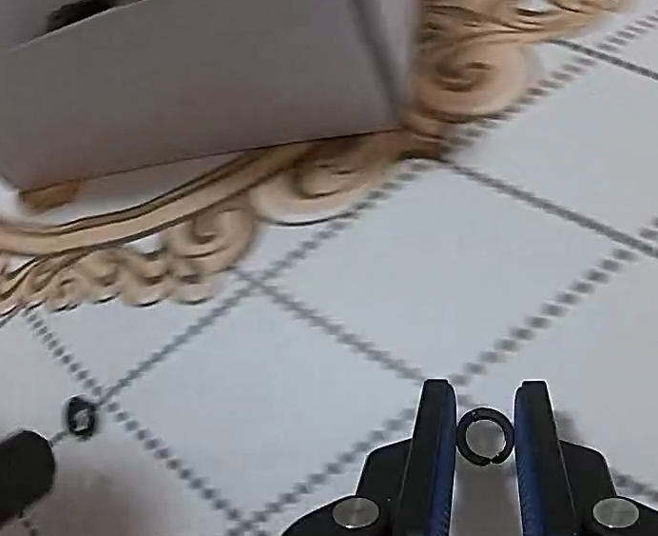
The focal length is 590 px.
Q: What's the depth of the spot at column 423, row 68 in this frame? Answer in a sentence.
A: Looking through the camera, the spot at column 423, row 68 is about 186 mm away.
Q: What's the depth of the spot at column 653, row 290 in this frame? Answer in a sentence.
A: Looking through the camera, the spot at column 653, row 290 is about 132 mm away.
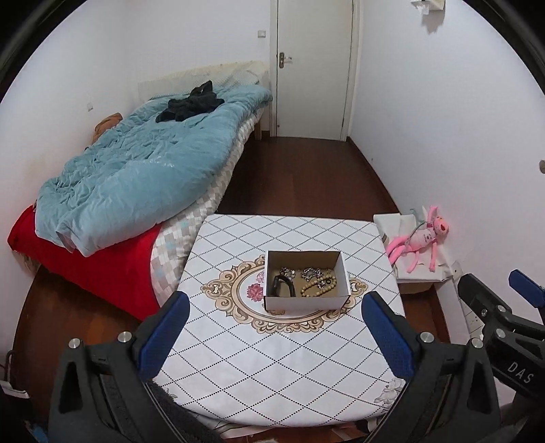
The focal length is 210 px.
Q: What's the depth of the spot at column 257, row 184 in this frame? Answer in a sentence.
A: Looking through the camera, the spot at column 257, row 184 is about 1616 mm away.
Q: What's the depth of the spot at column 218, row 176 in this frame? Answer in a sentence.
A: Looking through the camera, the spot at column 218, row 176 is about 850 mm away.
